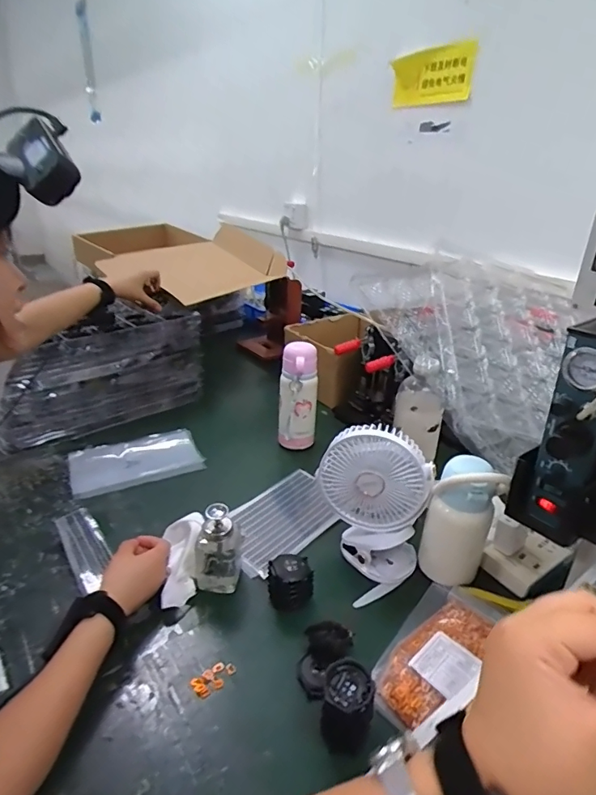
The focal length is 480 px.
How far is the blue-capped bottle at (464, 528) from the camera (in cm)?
64.7
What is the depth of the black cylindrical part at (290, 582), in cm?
62.2
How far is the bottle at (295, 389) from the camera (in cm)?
93.0
